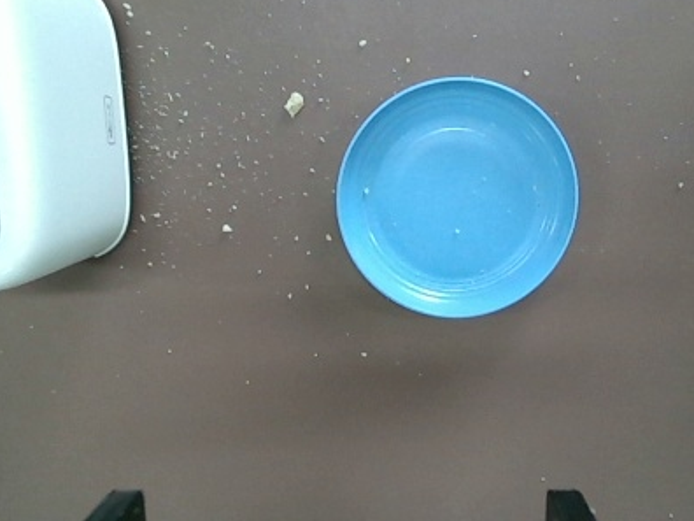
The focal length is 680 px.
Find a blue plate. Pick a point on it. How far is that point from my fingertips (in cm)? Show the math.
Where the fingertips would meet: at (348, 504), depth ≈ 16.4 cm
Blue plate: at (458, 195), depth ≈ 57.4 cm
Forward = object depth − fingertip depth = 57.4 − 16.4 = 41.0 cm
Right of the fingertips ≈ 6.7 cm
Down from the fingertips ≈ -10.6 cm
Total distance = √(forward² + right² + down²) = √(41.0² + 6.7² + (-10.6)²) = 42.9 cm
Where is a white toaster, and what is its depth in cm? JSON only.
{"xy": [2, 42], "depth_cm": 41.1}
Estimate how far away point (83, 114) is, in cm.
49.0
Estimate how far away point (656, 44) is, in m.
0.553
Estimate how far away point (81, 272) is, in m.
0.600
